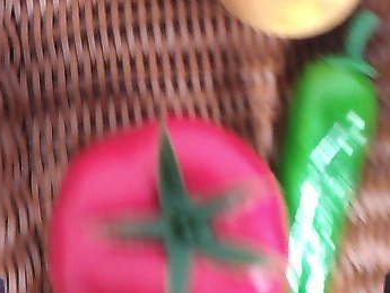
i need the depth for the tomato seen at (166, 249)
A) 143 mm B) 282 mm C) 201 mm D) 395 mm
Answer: A
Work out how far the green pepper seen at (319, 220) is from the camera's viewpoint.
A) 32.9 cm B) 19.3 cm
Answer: B
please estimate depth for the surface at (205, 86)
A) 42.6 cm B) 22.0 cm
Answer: B
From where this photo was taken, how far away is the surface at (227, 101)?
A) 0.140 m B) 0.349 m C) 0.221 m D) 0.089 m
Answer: C
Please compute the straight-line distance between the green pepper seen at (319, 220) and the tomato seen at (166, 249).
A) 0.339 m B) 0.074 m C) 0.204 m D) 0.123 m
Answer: B
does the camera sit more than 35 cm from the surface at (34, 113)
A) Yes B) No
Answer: B
